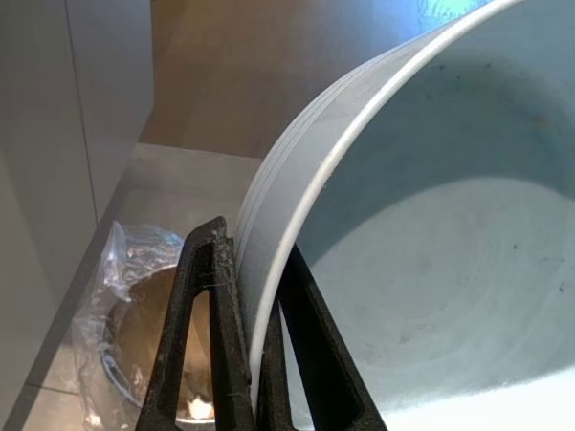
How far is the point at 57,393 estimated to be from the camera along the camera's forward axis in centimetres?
83.3

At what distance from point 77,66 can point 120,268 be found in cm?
30.9

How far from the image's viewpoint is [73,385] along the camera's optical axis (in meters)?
0.843

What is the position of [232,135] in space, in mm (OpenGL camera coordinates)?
(-117, 166, -1314)

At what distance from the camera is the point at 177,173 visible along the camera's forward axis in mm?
1198

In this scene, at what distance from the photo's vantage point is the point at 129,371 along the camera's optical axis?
57.7 cm

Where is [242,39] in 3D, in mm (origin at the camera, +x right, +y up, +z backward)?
(-119, 441, -1610)

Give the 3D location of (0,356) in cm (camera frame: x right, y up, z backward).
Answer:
(-32.1, -15.8, -64.8)

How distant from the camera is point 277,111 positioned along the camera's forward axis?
1397 millimetres

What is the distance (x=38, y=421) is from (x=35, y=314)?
0.178 metres

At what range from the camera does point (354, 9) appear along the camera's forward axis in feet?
5.853

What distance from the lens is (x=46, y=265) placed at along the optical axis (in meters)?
0.752

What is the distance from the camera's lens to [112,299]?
0.582 m

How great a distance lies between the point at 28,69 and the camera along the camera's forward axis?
63.8 cm

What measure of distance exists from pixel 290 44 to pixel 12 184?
42.94 inches

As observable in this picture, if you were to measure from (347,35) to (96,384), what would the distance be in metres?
1.329
